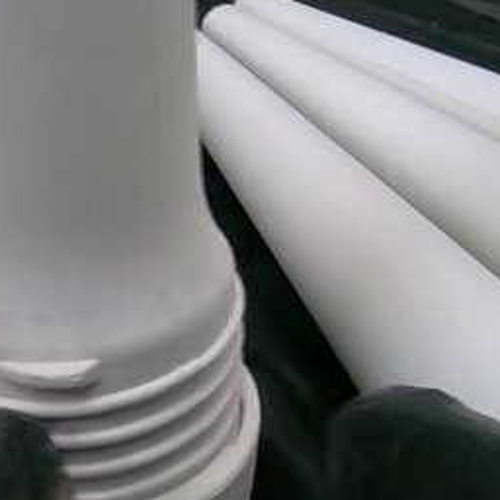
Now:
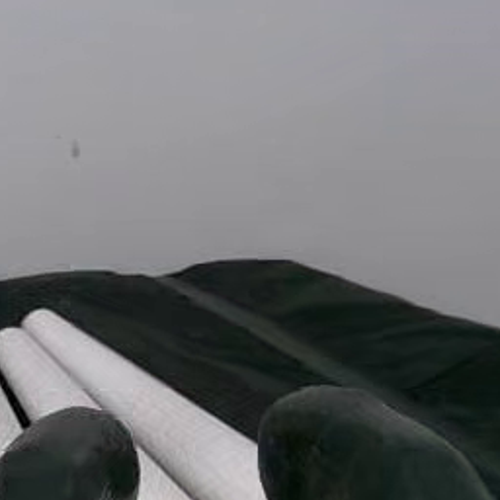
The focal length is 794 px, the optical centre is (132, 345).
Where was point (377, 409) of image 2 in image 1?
on the gripper
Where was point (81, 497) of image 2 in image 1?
on the gripper
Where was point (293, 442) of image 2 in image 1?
on the gripper
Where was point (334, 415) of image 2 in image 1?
on the gripper
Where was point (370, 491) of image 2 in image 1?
on the gripper
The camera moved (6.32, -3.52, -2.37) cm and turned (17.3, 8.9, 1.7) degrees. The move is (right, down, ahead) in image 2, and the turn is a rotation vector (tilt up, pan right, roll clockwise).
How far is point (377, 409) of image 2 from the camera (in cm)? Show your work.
Match in image 1: it moves with the camera, so can't triangulate
Depth by eye ~ 8.9 cm
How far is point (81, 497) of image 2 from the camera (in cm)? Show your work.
Match in image 1: it moves with the camera, so can't triangulate
Depth by eye ~ 7.5 cm
